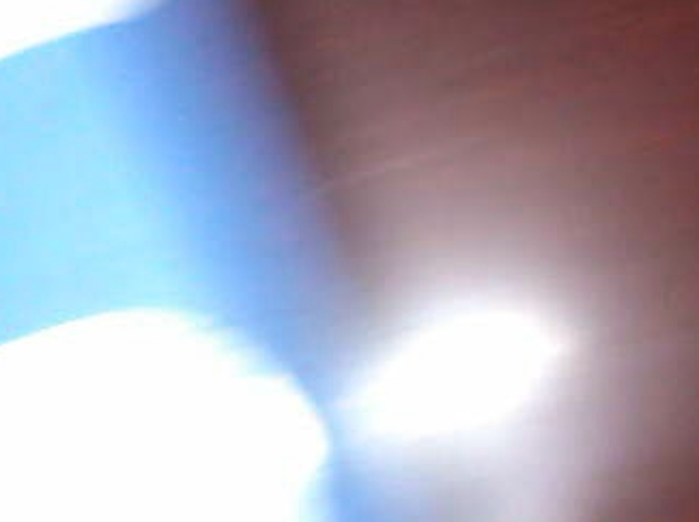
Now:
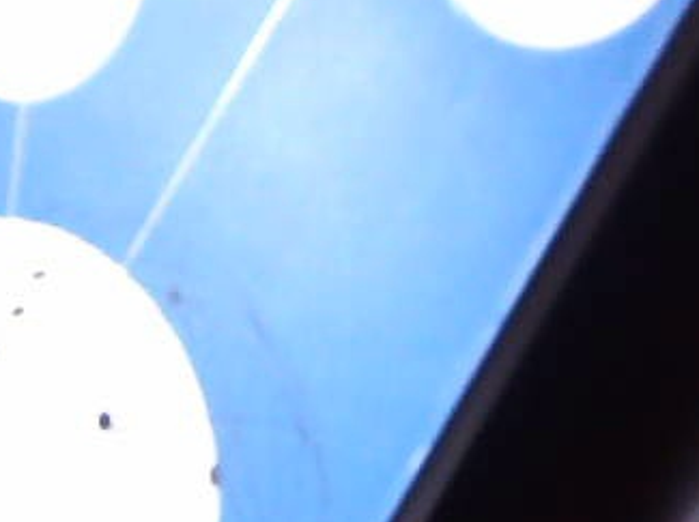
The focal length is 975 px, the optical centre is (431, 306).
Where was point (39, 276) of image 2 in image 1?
out of view
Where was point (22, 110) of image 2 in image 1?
out of view
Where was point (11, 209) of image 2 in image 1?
out of view
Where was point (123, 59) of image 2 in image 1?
out of view
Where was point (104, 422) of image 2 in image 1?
out of view
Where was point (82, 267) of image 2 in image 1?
out of view
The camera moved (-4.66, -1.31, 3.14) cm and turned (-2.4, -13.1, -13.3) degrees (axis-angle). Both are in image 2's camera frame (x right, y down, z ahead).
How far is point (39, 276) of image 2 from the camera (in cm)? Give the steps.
Match in image 1: out of view, so can't triangulate
Depth by eye ≈ 12.1 cm
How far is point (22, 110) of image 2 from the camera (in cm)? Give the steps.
Match in image 1: out of view, so can't triangulate
Depth by eye ≈ 12.7 cm
